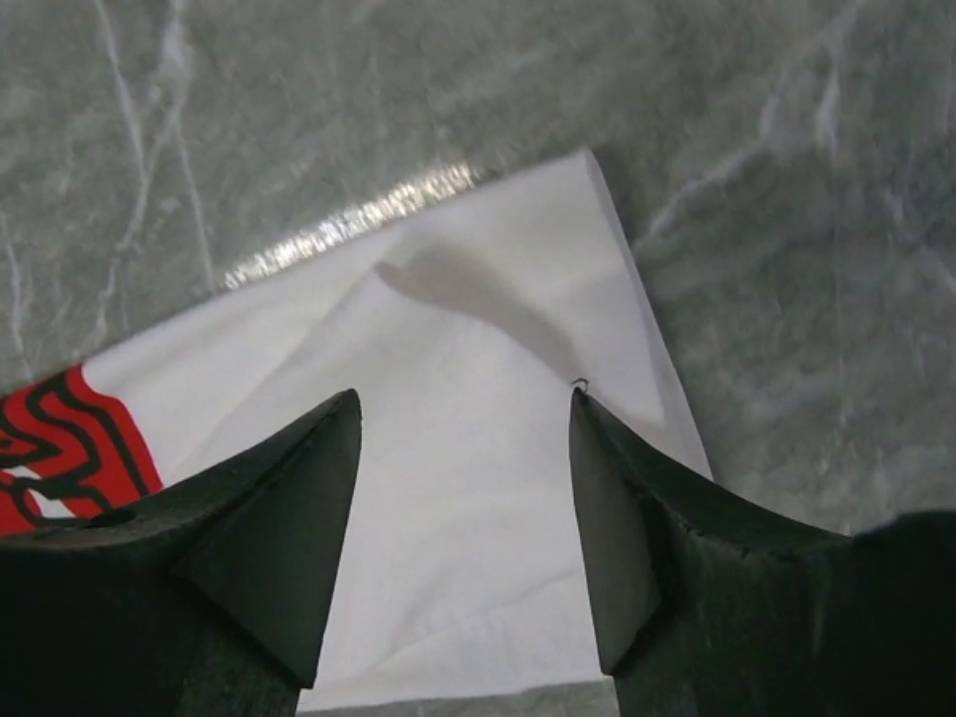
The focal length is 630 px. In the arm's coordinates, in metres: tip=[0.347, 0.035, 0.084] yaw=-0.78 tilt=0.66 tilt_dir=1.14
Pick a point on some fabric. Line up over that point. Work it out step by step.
Fabric: pixel (466, 314)
Where the gripper would land: (527, 331)
Error right in the image ≈ -0.022 m
Error up in the image ≈ 0.005 m
Image right, in the arm's axes = (cos(yaw), sin(yaw)) = (cos(-0.78), sin(-0.78)) = (0.711, -0.703)
Image up, in the arm's axes = (-sin(yaw), cos(yaw)) = (0.703, 0.711)
Move = error right × image right + error up × image up = -0.022 × (0.711, -0.703) + 0.005 × (0.703, 0.711) = (-0.012, 0.019) m
New position = tip + move = (0.347, 0.035) + (-0.012, 0.019) = (0.335, 0.054) m
Length of the move = √((-0.012)² + 0.019²) = 0.022 m
Already lined up (within 0.02 m)? 0.022 ≥ 0.02, so no
